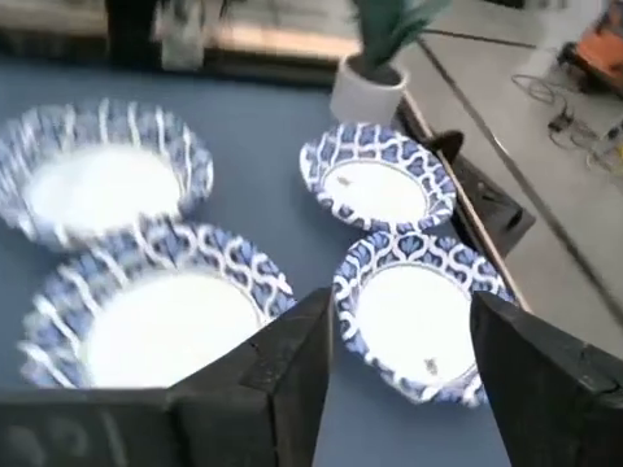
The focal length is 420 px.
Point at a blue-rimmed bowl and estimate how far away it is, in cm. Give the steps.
Position in the image: (375, 177)
Opposite edges: (301, 170), (453, 185)
Apparent size = √((453 − 301)² + (185 − 170)²) = 153 px
Real size ≈ 19.1 cm
Depth = focal length × real size / apparent size = 420 × 19.1 / 153 = 52.4 cm
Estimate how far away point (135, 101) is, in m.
0.553
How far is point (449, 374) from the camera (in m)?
0.405
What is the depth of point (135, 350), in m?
0.338
